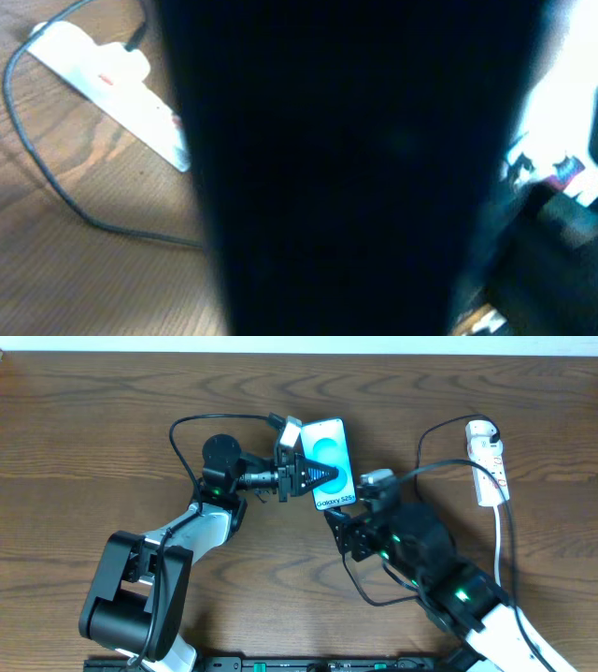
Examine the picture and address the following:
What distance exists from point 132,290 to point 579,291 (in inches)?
12.18

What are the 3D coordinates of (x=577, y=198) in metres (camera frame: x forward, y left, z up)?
(0.168, -0.119, -0.013)

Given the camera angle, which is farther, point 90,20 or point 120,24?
point 120,24

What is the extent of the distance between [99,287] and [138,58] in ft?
0.824

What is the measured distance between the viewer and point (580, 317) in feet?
0.478

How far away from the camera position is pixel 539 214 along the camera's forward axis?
0.564 ft

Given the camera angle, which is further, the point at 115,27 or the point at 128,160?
the point at 115,27

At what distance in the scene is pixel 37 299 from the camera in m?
0.287

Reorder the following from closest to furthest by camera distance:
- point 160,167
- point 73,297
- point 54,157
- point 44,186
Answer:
point 73,297
point 44,186
point 54,157
point 160,167

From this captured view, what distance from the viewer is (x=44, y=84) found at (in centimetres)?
42.0

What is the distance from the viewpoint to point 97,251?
13.51 inches

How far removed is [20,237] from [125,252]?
0.255 feet

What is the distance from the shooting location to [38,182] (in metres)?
0.346

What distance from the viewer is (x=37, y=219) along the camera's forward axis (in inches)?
12.73

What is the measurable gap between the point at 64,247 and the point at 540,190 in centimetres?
32.2

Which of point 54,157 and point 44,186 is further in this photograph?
point 54,157

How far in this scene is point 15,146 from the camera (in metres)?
0.350

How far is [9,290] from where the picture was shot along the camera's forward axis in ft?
0.914

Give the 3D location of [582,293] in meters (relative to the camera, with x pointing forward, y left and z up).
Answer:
(0.146, -0.104, -0.046)

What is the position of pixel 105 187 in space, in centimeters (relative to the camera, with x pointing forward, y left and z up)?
(39.0, 17.6, -1.8)

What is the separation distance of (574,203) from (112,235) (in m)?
0.338

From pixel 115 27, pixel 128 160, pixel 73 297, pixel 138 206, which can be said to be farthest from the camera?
pixel 115 27

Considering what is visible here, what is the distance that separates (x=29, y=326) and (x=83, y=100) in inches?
9.68
